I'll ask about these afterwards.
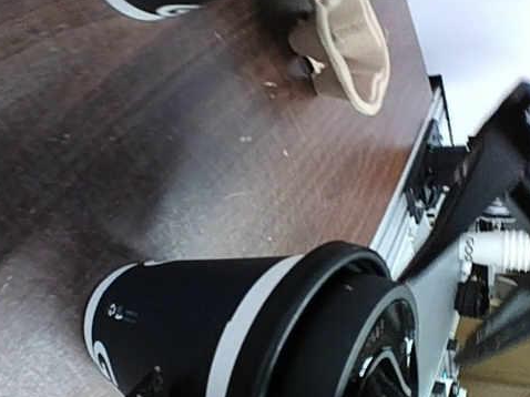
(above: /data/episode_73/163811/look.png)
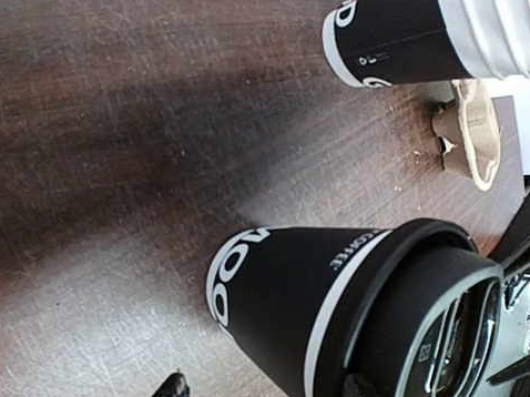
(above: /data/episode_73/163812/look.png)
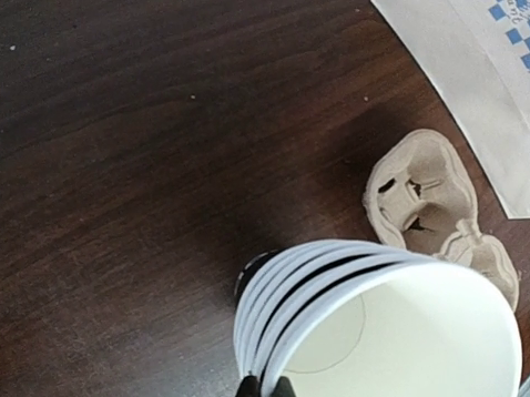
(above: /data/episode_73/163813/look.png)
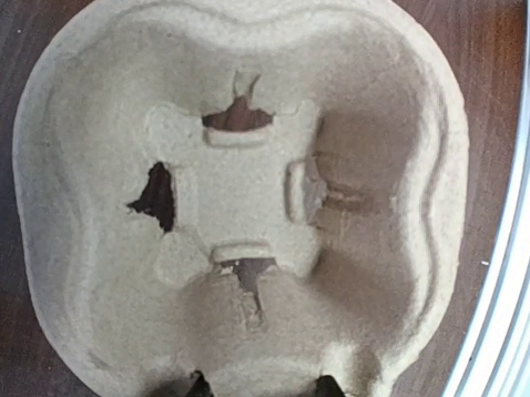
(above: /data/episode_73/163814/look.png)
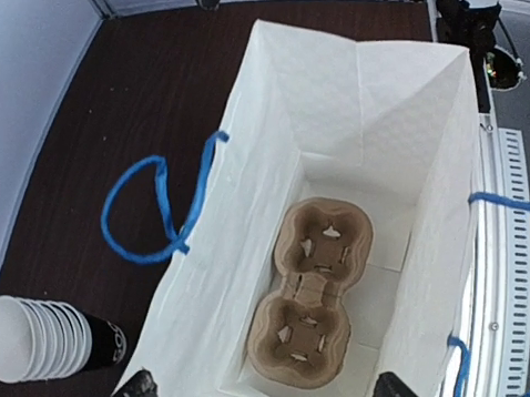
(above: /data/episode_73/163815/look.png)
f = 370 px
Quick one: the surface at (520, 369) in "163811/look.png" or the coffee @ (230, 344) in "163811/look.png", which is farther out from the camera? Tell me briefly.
That's the surface at (520, 369) in "163811/look.png".
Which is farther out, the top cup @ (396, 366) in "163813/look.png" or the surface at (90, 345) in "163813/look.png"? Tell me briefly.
The surface at (90, 345) in "163813/look.png" is further away.
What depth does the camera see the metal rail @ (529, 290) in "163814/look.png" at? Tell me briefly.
Roughly 249 millimetres from the viewpoint.
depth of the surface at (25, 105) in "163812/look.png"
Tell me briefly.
It's about 131 millimetres away.
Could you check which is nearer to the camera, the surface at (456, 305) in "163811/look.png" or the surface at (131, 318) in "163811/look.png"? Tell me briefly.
The closer one is the surface at (131, 318) in "163811/look.png".
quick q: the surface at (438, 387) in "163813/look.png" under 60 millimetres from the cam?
No.
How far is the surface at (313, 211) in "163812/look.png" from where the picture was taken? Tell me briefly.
234 millimetres, roughly.
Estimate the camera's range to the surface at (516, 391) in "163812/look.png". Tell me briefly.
Maybe 643 millimetres.
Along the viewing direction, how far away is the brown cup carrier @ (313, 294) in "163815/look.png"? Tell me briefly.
396 millimetres.
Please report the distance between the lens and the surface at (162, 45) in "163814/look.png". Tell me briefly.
About 76 millimetres.
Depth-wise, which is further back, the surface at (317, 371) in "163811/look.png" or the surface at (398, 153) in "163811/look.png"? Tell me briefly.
That's the surface at (398, 153) in "163811/look.png".
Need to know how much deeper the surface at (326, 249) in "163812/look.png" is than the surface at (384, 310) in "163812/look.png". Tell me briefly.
It's 30 millimetres deeper.
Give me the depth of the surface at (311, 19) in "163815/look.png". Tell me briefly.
614 millimetres.
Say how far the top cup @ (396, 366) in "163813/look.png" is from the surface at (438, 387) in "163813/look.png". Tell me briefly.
My estimate is 28 millimetres.
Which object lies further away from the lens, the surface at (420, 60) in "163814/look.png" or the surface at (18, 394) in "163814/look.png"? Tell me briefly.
The surface at (18, 394) in "163814/look.png", it's more distant.
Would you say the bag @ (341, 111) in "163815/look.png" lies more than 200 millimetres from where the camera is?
Yes.
